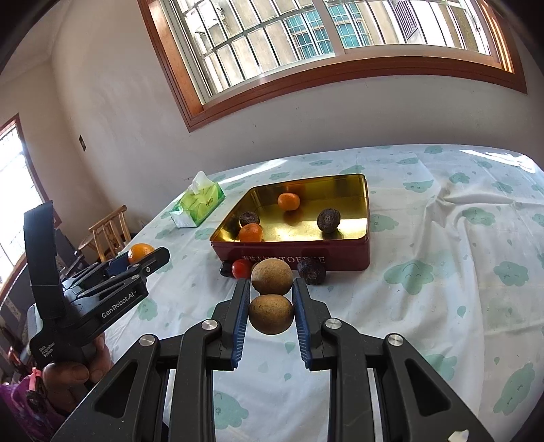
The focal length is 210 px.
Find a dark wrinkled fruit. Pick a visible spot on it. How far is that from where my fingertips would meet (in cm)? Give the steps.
Where the fingertips would meet: at (272, 289), depth ≈ 12.9 cm
Dark wrinkled fruit: at (329, 217), depth ≈ 30.7 cm
Forward = object depth − fingertip depth = 30.7 − 12.9 = 17.8 cm
Right of the fingertips ≈ 8.7 cm
Down from the fingertips ≈ -5.9 cm
Distance = √(forward² + right² + down²) = √(17.8² + 8.7² + (-5.9)²) = 20.7 cm
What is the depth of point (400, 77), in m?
0.43
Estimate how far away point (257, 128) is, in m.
0.78
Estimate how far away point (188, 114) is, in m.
0.84
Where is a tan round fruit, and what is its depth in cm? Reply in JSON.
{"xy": [271, 313], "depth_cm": 10.0}
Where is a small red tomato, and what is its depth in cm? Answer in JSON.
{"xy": [240, 266], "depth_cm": 28.7}
